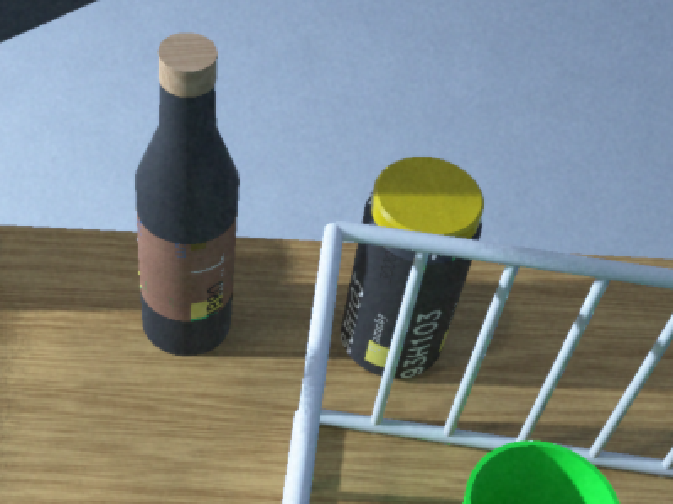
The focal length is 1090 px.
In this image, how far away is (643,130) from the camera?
186.3cm

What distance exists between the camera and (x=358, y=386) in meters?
0.714

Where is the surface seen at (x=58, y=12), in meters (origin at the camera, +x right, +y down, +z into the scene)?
(-0.099, -0.085, 0.387)

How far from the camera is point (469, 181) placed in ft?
2.100

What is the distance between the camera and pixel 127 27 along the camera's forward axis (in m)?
1.890

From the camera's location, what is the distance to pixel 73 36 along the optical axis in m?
1.861

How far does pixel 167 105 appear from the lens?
569 millimetres

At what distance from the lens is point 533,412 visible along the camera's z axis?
0.656 metres

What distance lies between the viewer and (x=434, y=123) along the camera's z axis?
5.968 ft

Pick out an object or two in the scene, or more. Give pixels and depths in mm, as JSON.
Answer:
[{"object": "bottle", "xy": [186, 206], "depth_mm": 605}]

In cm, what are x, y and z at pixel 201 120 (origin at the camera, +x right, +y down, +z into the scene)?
(-7.1, -6.9, 57.6)
